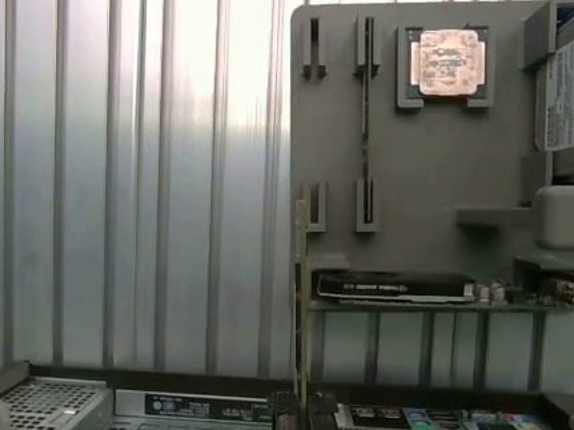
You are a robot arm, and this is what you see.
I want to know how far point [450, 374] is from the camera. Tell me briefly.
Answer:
It's 379 mm away.
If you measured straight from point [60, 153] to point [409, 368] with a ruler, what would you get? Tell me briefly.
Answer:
The distance is about 302 mm.
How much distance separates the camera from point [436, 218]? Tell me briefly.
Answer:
Estimated at 366 mm.
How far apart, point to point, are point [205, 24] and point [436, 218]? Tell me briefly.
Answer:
It's about 215 mm.
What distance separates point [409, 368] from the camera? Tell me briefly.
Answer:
Maybe 380 mm.
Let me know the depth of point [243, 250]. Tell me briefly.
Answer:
382 mm.
